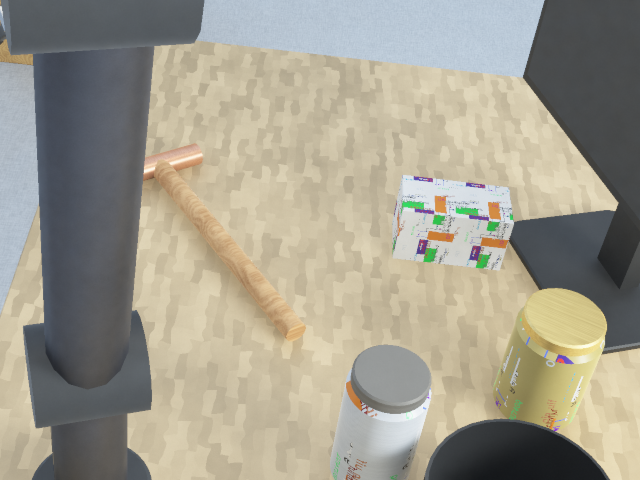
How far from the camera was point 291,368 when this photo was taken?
112.3cm

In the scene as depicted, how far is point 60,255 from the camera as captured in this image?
67.1cm

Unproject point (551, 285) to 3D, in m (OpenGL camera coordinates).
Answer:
(0.267, -0.053, -1.251)

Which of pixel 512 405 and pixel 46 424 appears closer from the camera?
pixel 46 424

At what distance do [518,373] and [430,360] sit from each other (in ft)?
0.400

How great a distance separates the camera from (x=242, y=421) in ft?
3.492

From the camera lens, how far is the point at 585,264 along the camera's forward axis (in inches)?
50.62

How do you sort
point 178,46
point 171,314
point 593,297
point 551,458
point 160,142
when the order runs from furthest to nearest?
point 178,46, point 160,142, point 593,297, point 171,314, point 551,458

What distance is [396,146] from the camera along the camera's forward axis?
143.6 centimetres

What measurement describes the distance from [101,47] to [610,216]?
0.968 meters

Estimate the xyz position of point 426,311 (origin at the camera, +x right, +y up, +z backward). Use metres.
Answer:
(0.119, -0.080, -1.209)

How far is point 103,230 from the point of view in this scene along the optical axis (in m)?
0.646

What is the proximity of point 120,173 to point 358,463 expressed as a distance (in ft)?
1.515

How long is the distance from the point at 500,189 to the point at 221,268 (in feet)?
1.111

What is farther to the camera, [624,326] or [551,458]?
[624,326]

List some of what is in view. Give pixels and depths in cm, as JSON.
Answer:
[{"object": "box", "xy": [451, 222], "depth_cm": 122.8}]

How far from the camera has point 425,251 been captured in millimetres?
1259

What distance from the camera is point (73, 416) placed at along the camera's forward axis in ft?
2.692
